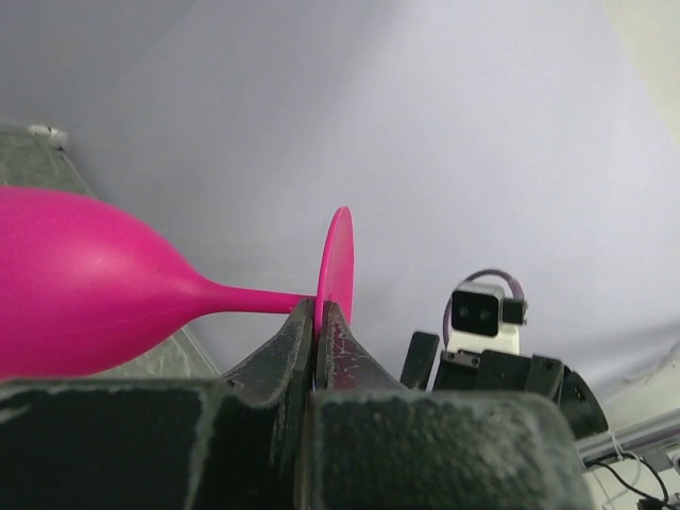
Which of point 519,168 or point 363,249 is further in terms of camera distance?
point 363,249

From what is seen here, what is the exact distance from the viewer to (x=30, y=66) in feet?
2.081

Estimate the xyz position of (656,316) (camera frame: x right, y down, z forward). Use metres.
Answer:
(0.532, 0.098, 0.690)

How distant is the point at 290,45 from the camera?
0.687m

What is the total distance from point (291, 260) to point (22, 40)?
1.699 ft

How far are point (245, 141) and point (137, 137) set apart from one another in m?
0.224

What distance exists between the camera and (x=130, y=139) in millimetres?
791

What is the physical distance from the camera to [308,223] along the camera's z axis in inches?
29.61

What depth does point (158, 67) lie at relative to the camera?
2.445 ft

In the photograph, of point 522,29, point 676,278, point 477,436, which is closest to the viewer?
point 477,436

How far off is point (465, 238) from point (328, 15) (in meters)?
0.428

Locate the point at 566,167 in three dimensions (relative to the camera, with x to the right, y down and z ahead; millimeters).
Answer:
(361, -143, 654)

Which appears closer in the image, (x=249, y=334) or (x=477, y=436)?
(x=477, y=436)

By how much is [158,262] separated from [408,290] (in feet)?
2.043

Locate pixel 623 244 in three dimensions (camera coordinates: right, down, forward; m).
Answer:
(0.462, -0.021, 0.668)

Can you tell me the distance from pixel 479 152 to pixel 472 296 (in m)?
0.389

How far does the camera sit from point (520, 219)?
0.686 meters

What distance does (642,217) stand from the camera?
654mm

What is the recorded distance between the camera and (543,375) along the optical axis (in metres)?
0.302

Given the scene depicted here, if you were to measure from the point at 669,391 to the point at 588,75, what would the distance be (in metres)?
0.558

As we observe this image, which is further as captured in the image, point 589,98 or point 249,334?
point 249,334

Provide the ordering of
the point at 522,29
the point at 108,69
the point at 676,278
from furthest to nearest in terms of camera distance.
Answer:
the point at 108,69, the point at 676,278, the point at 522,29

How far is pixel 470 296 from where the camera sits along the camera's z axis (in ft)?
1.184
